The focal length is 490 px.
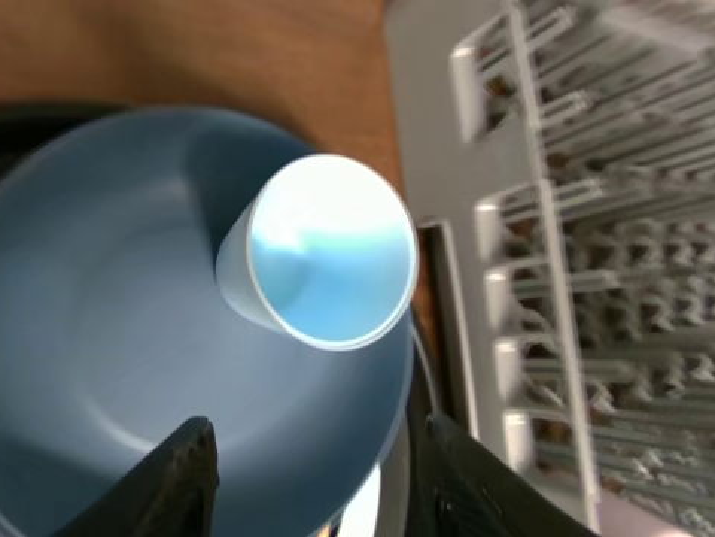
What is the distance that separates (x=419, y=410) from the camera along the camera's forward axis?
0.979ft

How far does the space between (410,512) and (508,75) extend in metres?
0.26

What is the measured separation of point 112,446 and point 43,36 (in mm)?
202

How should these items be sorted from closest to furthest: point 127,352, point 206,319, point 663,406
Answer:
point 127,352
point 206,319
point 663,406

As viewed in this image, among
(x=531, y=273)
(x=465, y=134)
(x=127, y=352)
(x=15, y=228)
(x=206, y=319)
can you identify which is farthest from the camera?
(x=465, y=134)

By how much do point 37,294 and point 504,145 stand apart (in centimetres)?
24.3

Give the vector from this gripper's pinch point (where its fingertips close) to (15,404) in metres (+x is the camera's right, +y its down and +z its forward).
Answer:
(-0.131, 0.022, 0.090)

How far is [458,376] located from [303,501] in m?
0.12

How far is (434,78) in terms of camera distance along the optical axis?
0.31 metres

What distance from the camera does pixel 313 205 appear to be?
0.23 metres

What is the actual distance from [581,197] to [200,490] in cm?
28.3

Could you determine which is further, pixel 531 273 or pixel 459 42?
pixel 459 42

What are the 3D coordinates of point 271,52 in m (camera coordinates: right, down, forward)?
(-0.054, -0.133, 0.295)

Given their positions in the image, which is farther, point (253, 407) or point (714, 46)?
point (714, 46)

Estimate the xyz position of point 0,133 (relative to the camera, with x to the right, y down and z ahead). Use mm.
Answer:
(-158, -60, 200)

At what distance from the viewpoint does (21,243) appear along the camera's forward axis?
0.18 meters

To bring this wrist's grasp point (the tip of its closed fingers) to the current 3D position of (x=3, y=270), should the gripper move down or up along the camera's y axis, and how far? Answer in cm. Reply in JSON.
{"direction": "up", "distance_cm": 3.3}

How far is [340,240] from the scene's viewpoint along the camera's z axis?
0.23 m

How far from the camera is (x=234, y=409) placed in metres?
0.25

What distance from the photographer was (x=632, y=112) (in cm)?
41.1

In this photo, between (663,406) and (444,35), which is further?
(663,406)

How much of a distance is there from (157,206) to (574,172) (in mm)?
338

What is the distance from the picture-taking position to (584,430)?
24.3 cm

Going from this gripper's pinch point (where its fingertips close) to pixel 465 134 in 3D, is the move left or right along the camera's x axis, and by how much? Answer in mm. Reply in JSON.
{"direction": "right", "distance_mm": 72}

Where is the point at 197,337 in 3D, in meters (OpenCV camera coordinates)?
(-0.082, 0.035, 0.241)

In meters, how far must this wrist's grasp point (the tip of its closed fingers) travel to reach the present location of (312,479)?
0.16

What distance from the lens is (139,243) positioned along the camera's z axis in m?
0.23
